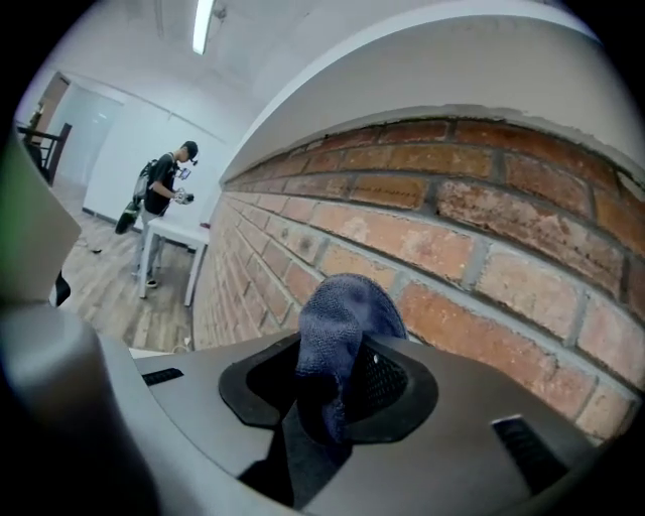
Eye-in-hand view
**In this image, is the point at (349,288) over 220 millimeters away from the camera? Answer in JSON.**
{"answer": false}

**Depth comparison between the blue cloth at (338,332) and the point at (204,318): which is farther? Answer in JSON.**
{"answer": "point at (204,318)"}

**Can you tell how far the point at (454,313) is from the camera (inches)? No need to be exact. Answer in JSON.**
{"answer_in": 4}

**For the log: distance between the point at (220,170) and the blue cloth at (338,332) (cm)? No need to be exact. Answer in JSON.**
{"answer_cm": 336}

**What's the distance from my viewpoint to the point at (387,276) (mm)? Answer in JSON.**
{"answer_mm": 155}

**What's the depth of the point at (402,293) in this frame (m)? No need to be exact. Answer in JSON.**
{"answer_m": 0.14}

